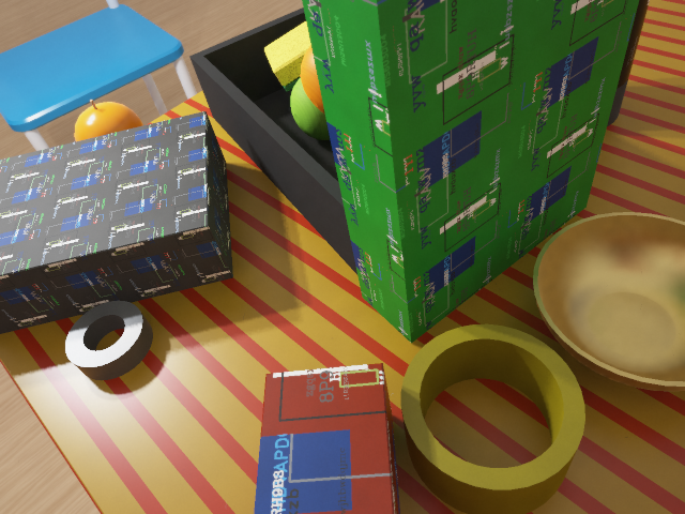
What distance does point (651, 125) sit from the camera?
494mm

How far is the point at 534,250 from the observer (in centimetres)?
42.0

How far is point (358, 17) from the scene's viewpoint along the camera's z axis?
0.218m

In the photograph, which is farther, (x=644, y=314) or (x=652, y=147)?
(x=652, y=147)

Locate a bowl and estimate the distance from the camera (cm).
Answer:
(618,297), 37.6 cm

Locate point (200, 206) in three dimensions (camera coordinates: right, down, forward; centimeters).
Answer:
(-10.9, -3.9, 41.7)

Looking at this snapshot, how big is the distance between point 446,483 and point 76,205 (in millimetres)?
353

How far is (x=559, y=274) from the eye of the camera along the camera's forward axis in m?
0.378

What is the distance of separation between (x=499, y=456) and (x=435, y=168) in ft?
0.574

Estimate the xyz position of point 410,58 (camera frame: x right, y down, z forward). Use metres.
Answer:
(0.029, -0.084, 0.230)

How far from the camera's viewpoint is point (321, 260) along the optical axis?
446mm

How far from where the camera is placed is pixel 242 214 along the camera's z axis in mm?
498

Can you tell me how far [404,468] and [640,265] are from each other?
21.9 centimetres

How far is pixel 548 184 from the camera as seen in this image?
1.232 feet

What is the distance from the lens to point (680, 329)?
0.353m

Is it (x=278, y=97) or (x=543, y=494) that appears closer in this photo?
(x=543, y=494)

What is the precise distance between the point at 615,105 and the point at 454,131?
0.294 m

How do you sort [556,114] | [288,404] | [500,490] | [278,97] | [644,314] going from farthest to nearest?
[278,97], [644,314], [556,114], [288,404], [500,490]
